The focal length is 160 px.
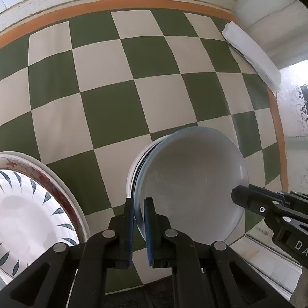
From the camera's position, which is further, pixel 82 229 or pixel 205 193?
pixel 205 193

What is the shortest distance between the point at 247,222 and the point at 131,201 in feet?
0.92

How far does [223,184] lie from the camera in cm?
15.6

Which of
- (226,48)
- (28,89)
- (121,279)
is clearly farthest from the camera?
(226,48)

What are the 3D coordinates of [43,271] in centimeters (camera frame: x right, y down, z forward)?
(-4.6, 5.1, 4.2)

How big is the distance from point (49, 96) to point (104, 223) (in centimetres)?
18.6

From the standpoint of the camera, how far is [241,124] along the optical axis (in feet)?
0.82

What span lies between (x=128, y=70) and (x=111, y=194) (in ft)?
0.55

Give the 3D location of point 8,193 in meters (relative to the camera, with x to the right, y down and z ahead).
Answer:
(-0.182, 0.048, 0.130)

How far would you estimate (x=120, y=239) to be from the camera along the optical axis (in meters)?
0.07

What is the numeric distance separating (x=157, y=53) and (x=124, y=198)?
0.711 ft

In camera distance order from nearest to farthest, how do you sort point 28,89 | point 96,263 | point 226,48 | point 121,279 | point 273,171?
point 96,263, point 28,89, point 121,279, point 226,48, point 273,171

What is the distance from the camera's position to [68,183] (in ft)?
0.57

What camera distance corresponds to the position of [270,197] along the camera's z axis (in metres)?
0.10

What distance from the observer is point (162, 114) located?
209 mm

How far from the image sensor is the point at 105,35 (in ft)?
0.61

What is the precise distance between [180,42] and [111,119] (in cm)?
18.0

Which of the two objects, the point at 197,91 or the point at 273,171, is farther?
the point at 273,171

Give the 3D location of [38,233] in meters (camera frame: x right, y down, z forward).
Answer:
(-0.145, 0.102, 0.144)

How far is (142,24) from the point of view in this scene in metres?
0.20

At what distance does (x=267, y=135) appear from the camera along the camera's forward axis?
0.27m

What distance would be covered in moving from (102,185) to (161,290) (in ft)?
0.72

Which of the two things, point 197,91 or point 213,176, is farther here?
point 197,91
